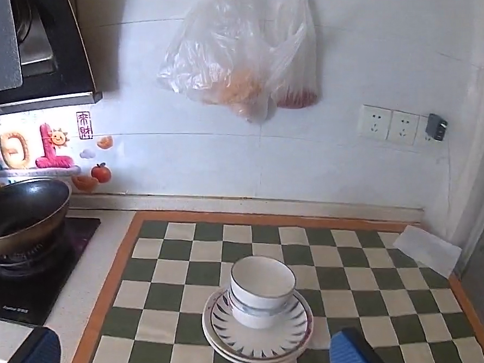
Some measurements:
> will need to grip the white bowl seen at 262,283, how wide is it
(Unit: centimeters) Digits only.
10.9
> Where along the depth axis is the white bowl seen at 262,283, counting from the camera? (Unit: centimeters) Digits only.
55.3
